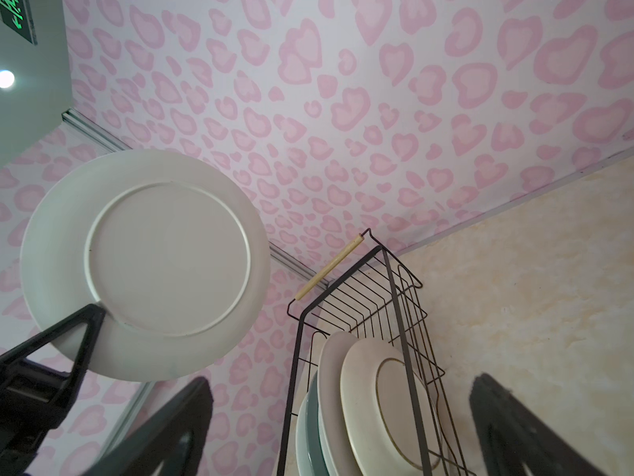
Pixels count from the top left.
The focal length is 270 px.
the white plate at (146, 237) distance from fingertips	290 mm.
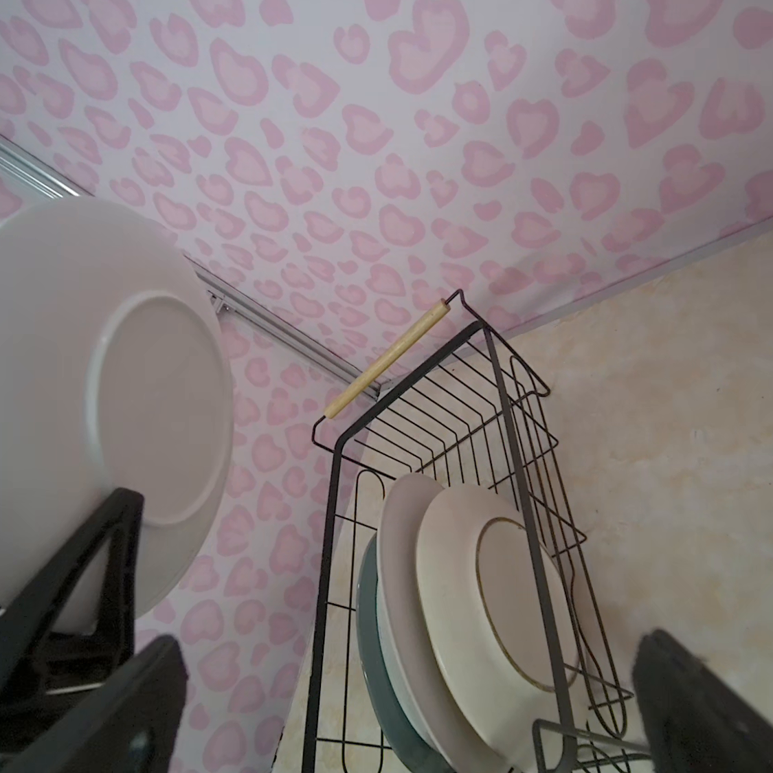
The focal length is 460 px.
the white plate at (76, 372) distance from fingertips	174 mm.
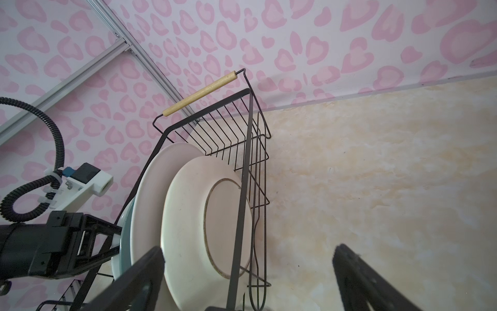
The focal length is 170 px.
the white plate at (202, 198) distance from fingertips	145 mm.
